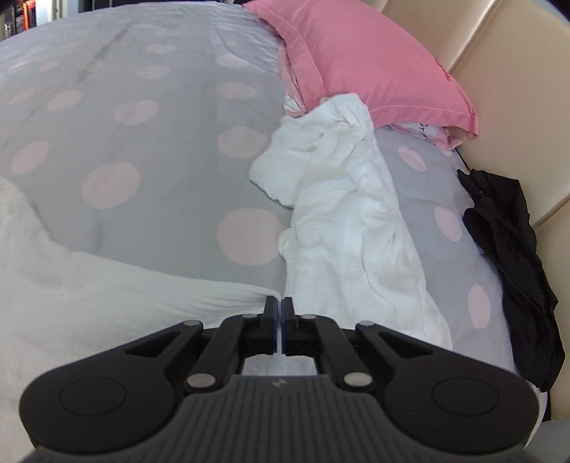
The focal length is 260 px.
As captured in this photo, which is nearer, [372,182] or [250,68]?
[372,182]

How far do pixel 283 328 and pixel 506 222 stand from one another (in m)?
0.502

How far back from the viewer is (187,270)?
0.793 ft

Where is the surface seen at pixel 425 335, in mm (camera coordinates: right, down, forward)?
(160, 105, 251)

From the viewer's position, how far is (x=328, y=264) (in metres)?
0.255

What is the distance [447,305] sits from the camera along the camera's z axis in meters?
0.306

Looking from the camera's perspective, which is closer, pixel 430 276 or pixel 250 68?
pixel 430 276

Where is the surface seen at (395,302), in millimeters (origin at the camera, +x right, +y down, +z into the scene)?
(125, 67, 265)

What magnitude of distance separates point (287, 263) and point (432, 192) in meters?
0.332

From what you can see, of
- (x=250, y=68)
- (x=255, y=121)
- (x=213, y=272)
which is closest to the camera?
(x=213, y=272)

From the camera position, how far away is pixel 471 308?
0.315 metres

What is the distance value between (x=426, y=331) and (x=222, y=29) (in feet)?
2.961

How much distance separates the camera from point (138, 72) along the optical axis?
395 mm

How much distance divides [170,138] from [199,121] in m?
0.058

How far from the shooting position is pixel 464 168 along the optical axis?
53.2 centimetres

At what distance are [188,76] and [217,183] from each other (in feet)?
0.949

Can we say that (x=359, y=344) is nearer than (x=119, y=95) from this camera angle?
Yes

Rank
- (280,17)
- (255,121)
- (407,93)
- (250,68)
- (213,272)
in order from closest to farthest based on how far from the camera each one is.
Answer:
(213,272) < (255,121) < (407,93) < (250,68) < (280,17)

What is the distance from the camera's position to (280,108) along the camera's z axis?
0.429m

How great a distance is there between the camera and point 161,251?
24.4 centimetres

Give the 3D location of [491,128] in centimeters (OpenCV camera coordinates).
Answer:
(51.0, -26.9, 45.1)

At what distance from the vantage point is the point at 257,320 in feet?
0.327

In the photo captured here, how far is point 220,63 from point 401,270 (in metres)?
0.530
